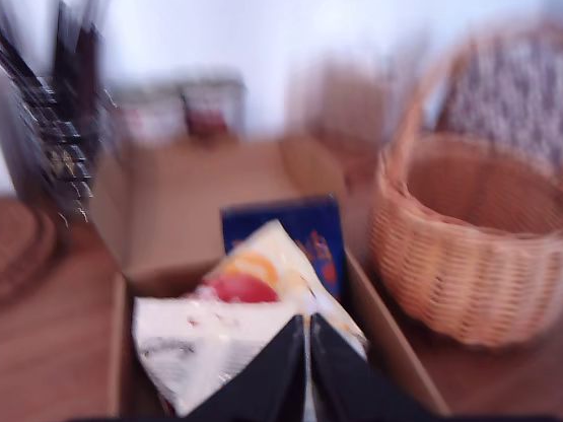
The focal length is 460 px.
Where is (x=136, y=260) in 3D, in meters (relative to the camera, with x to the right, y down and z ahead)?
(-0.131, 0.044, 0.416)

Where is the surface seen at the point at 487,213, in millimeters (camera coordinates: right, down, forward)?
(230, 3, 511)

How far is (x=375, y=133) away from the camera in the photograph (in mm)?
754

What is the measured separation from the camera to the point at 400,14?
82.0cm

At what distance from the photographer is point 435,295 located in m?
0.37

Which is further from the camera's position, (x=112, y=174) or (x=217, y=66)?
(x=217, y=66)

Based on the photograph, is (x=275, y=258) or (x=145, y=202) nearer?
(x=275, y=258)

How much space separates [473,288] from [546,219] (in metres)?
0.14

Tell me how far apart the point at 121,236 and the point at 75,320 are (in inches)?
3.52

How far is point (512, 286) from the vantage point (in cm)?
35.7

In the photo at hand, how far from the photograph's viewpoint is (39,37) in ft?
1.95

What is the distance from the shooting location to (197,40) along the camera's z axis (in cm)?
68.8

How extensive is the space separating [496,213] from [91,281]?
17.26 inches

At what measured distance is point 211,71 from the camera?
0.72 metres

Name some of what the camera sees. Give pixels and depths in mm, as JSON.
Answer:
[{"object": "cream-and-red bag", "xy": [265, 279], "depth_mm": 381}]

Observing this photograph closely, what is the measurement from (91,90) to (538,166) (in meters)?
0.50

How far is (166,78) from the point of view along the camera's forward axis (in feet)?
2.29
